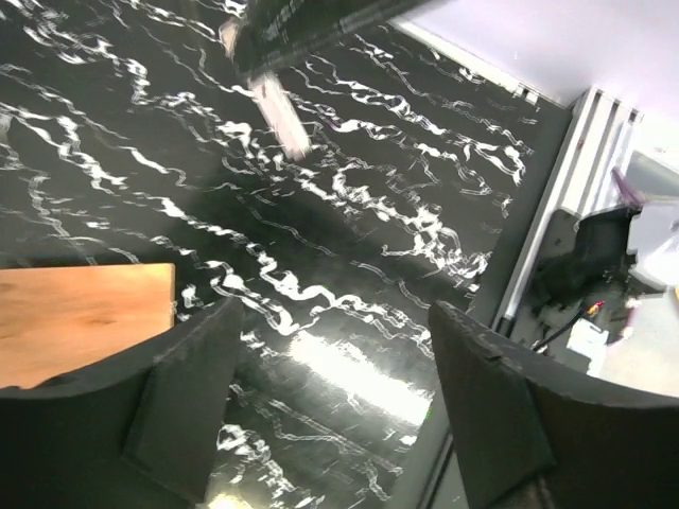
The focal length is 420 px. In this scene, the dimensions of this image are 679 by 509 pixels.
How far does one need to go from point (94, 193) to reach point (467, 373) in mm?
478

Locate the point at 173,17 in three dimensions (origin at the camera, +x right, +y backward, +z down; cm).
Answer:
(-21.9, -53.4, -31.4)

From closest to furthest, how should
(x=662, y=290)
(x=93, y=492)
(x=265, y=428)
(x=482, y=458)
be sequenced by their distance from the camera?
(x=93, y=492)
(x=482, y=458)
(x=662, y=290)
(x=265, y=428)

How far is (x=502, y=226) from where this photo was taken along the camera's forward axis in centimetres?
52.5

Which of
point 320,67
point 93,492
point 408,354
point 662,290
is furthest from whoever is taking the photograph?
point 320,67

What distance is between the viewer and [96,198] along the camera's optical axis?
458 mm

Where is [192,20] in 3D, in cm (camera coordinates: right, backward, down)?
(-19.5, -53.7, -31.2)

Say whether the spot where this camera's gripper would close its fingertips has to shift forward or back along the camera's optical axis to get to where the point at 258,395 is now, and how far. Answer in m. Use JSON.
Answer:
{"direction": "forward", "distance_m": 0.280}

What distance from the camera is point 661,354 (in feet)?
1.67

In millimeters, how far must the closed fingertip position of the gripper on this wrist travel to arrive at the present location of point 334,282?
324

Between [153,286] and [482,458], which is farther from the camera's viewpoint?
[153,286]

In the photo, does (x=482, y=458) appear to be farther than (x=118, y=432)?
Yes

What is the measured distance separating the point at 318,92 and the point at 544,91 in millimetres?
347

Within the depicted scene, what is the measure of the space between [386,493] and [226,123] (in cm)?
45.7

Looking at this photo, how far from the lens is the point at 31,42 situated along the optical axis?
495mm

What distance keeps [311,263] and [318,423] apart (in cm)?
17.3

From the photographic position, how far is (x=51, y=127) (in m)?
0.47

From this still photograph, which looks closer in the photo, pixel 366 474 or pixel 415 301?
pixel 366 474

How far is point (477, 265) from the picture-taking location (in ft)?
1.66

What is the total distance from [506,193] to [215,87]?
396 millimetres

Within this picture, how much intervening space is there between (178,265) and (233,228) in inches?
2.86

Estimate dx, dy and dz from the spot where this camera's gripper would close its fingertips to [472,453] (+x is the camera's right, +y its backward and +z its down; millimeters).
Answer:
(35, 45, 30)

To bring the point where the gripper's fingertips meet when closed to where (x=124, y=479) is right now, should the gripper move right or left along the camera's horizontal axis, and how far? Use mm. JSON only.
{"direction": "left", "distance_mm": 37}

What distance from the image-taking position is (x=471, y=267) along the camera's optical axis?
50.4 cm

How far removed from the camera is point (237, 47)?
0.16 m

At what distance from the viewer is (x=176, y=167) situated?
48.1cm

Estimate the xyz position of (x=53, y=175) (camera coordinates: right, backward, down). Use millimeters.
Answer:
(-322, -458, -93)
